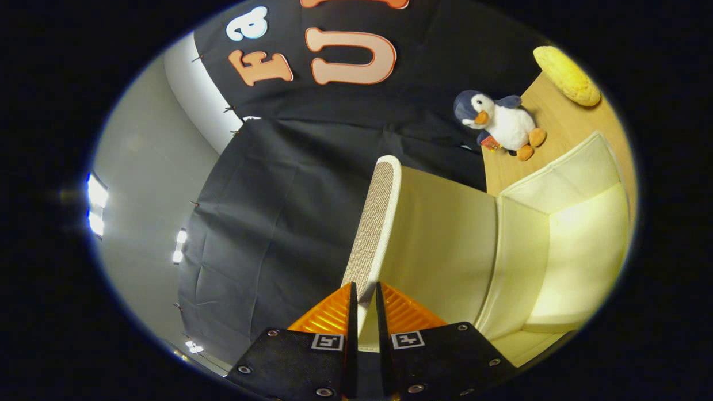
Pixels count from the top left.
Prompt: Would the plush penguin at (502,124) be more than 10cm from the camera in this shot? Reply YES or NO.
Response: YES

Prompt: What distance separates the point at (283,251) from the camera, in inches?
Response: 31.5in

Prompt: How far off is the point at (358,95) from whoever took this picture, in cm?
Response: 70.4cm

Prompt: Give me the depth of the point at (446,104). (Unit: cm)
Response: 60.2cm

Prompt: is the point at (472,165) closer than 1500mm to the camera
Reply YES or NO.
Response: YES

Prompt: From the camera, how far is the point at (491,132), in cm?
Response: 33.4cm

